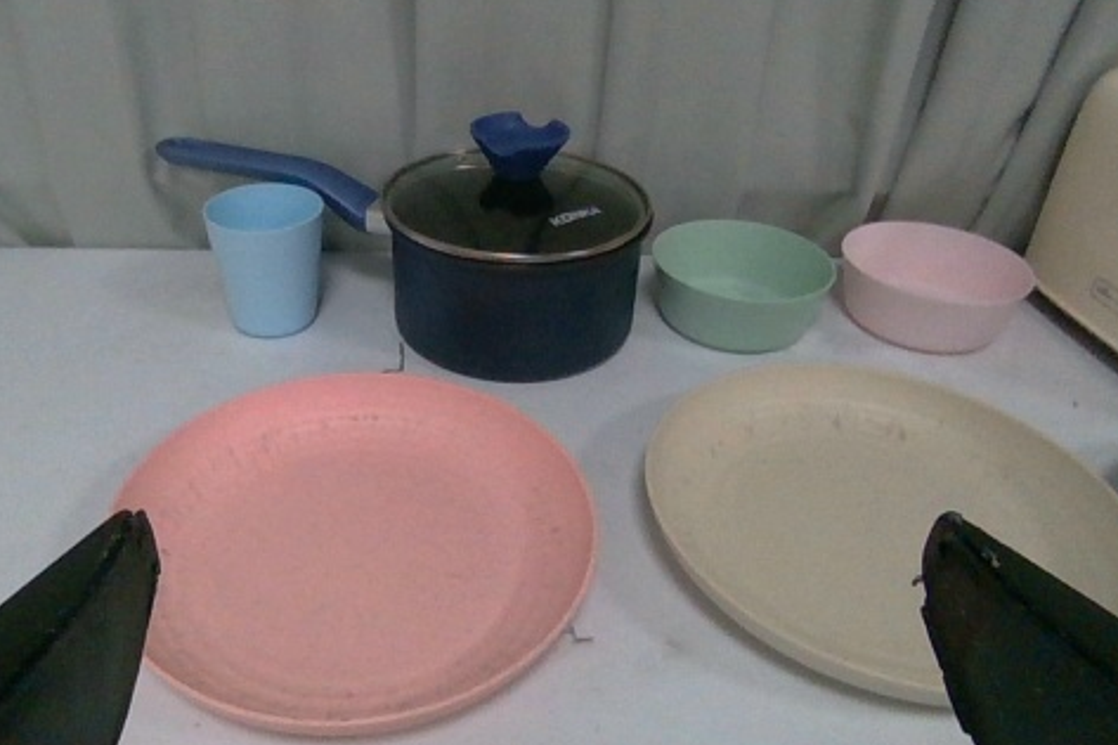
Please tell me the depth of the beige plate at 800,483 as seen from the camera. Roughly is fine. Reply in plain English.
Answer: Maybe 489 millimetres.
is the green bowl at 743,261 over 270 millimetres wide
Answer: no
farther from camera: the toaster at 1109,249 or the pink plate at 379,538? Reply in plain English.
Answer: I think the toaster.
